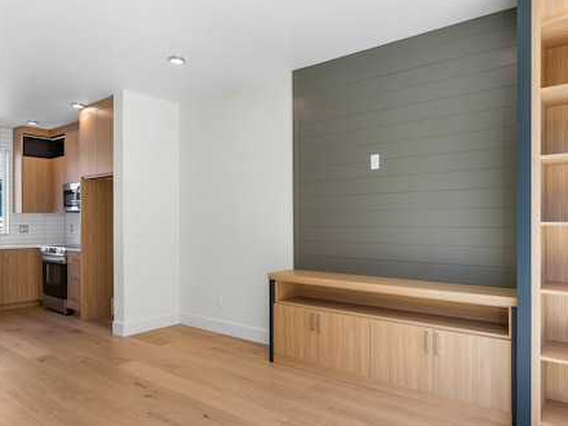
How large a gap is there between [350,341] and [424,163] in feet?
4.91

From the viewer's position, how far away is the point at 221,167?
4.69 meters

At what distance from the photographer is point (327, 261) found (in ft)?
12.2

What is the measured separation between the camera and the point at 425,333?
2.72 m

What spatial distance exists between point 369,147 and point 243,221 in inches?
65.3

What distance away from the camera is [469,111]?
291 cm

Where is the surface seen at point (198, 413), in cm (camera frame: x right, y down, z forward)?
(-55, 131, 271)

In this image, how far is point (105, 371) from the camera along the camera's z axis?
11.7 feet

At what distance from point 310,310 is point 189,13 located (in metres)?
2.39

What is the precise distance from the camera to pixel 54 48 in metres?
3.61

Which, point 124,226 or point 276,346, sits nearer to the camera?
point 276,346

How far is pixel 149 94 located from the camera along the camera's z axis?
4918 mm

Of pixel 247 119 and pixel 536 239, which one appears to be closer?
pixel 536 239

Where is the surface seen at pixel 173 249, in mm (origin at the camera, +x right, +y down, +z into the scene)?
(-1315, 451, 5146)

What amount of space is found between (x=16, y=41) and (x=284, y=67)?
2.15 meters

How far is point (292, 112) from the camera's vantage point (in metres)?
4.03

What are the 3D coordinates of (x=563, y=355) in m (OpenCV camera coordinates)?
(1.57, 0.80, 2.15)

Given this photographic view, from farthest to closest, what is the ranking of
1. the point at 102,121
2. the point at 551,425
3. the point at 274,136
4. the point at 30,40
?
the point at 102,121
the point at 274,136
the point at 30,40
the point at 551,425

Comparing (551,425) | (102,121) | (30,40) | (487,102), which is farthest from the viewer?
(102,121)

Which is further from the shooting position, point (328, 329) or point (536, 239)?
point (328, 329)

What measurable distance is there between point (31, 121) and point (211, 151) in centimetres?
317

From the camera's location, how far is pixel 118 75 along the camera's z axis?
4.25 metres

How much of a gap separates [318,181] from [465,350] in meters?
1.93
